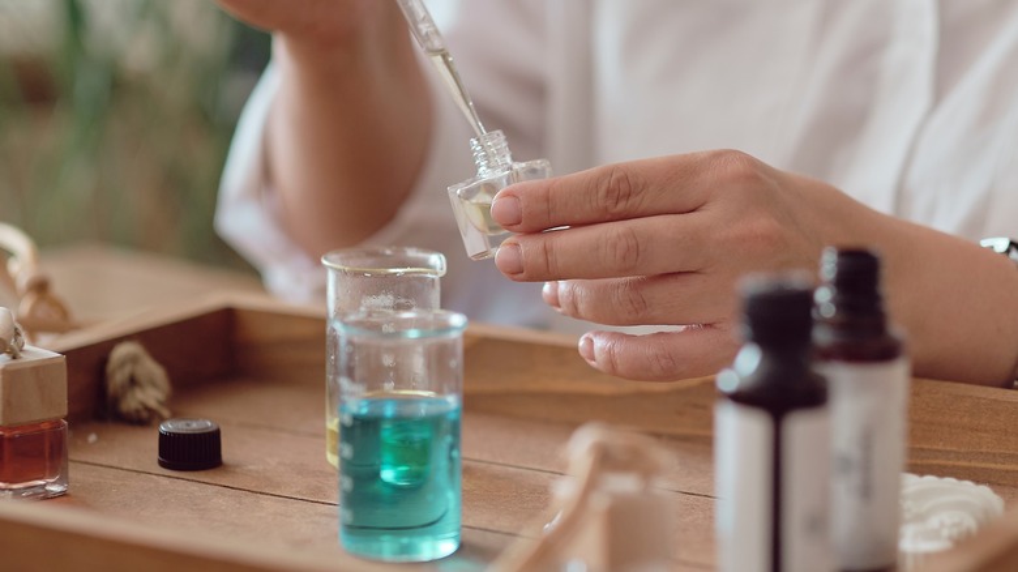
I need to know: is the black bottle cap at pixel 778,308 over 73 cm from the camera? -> no
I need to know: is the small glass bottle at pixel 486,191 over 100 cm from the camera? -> no
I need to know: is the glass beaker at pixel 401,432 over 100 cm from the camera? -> no
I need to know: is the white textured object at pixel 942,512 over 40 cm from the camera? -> yes
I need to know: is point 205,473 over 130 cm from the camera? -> no
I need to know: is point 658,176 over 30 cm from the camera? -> yes
